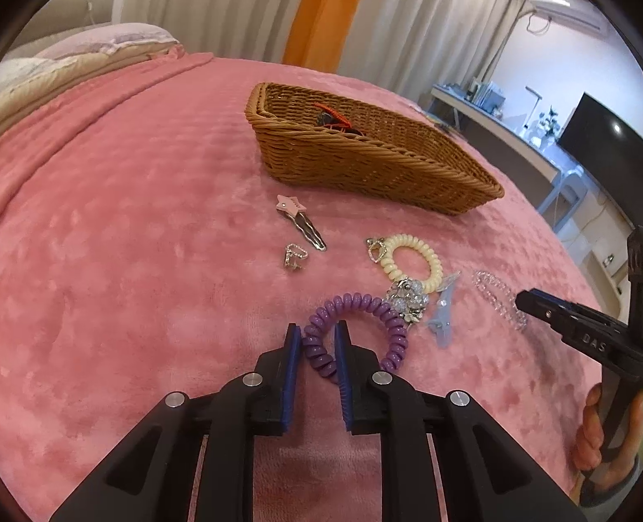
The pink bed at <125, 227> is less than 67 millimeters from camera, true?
Nope.
